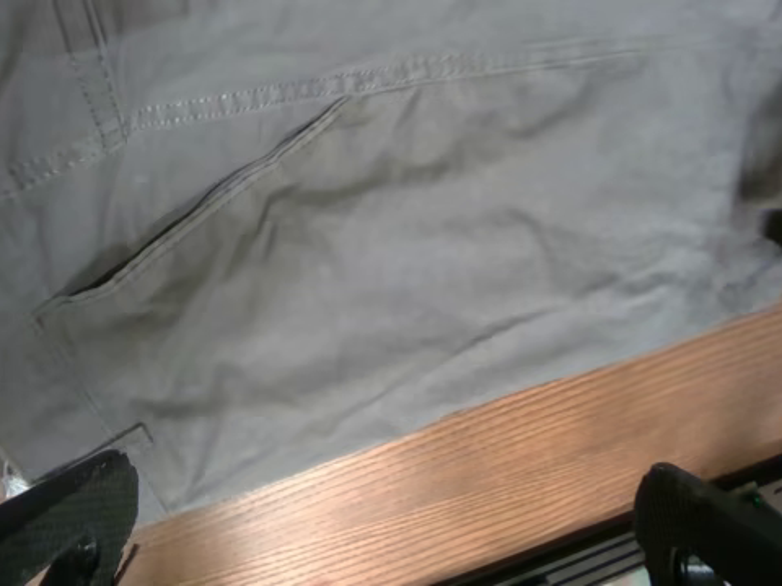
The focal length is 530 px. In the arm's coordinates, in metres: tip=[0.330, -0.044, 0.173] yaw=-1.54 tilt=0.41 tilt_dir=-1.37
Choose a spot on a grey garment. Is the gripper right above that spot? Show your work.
Grey garment: at (266, 225)
Going straight down, the gripper lands at: (235, 228)
Offset right in the picture ≈ 0.015 m
Offset up in the picture ≈ 0.000 m
Picture right, in the arm's axes = (cos(yaw), sin(yaw)) = (cos(-1.54), sin(-1.54)) = (0.031, -1.000)
Picture up, in the arm's axes = (-sin(yaw), cos(yaw)) = (1.000, 0.031)
Move = offset right · picture right + offset up · picture up = 0.015 · (0.031, -1.000) + 0.000 · (1.000, 0.031) = (0.000, -0.015) m
Goal = tip + move = (0.330, -0.044) + (0.000, -0.015) = (0.330, -0.059) m
Distance to move = √(0.000² + (-0.015)²) = 0.015 m
Lined up (within 0.02 m)? 0.015 < 0.02, so yes
